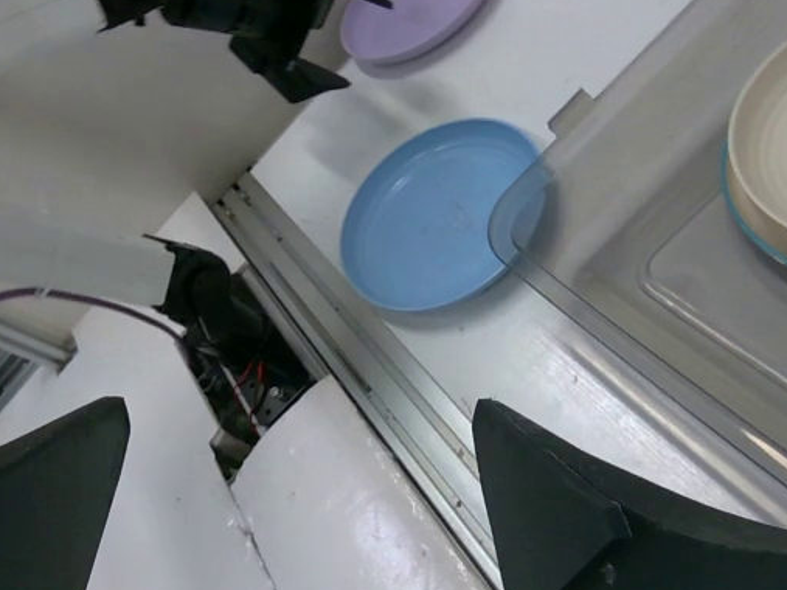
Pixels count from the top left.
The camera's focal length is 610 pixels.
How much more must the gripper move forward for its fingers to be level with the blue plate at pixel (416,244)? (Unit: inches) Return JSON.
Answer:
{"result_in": 13.7}
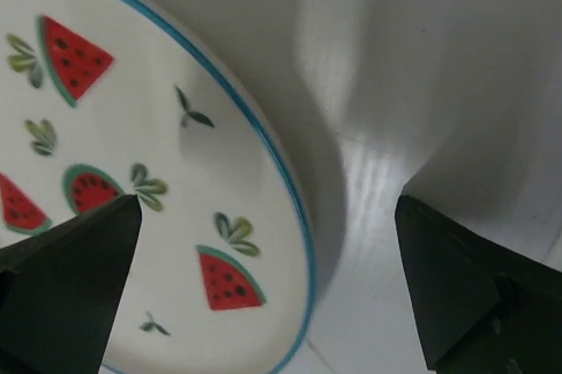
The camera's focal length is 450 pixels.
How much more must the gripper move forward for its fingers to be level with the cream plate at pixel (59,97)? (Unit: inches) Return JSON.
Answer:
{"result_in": 2.0}
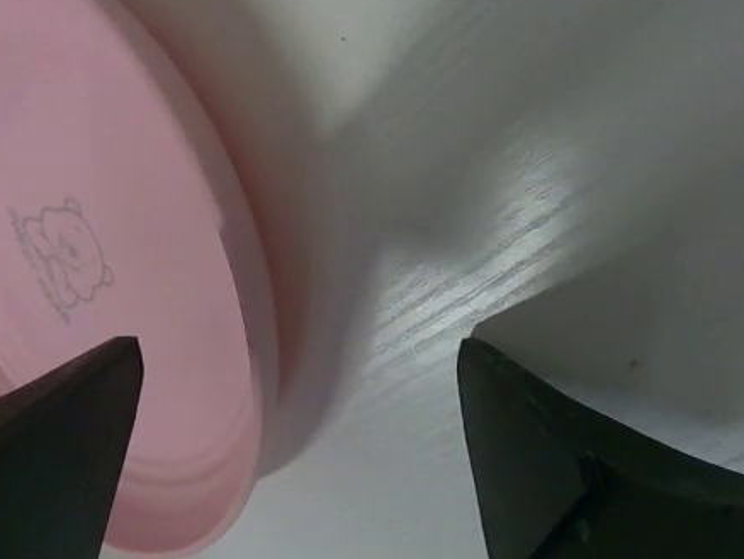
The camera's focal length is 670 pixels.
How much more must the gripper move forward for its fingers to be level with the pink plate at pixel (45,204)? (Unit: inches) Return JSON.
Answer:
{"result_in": 2.6}
